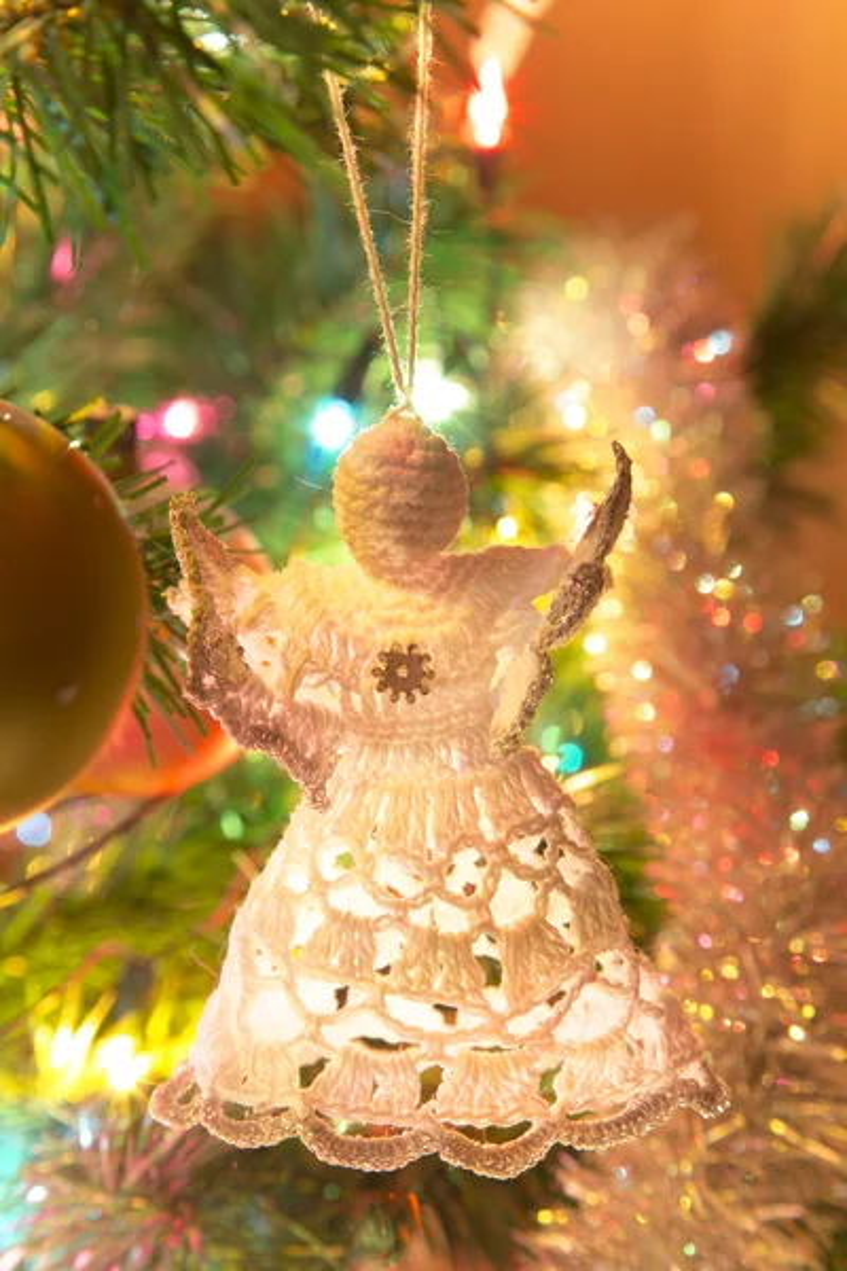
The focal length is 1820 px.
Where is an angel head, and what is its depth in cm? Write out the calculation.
Position in the image: (399, 496)
Edges: (394, 581), (405, 407)
Apparent size = sqrt((405 - 394)^2 + (581 - 407)^2) = 174 px
True size: about 2.3 cm
Distance from the camera = focal length * true size / apparent size = 1820 * 2.3 / 174 = 24.1 cm
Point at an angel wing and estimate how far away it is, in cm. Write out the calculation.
Position in the image: (227, 664)
Edges: (172, 503), (316, 806)
Apparent size = sqrt((316 - 172)^2 + (806 - 503)^2) = 335 px
True size: about 4.4 cm
Distance from the camera = focal length * true size / apparent size = 1820 * 4.4 / 335 = 23.9 cm
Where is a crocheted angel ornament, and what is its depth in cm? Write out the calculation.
Position in the image: (418, 848)
Edges: (361, 435), (469, 1166)
Apparent size = sqrt((469 - 361)^2 + (1166 - 435)^2) = 739 px
True size: about 10.0 cm
Distance from the camera = focal length * true size / apparent size = 1820 * 10.0 / 739 = 24.6 cm
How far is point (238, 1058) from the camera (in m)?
0.246
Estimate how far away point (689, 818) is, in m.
0.335
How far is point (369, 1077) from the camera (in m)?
0.246
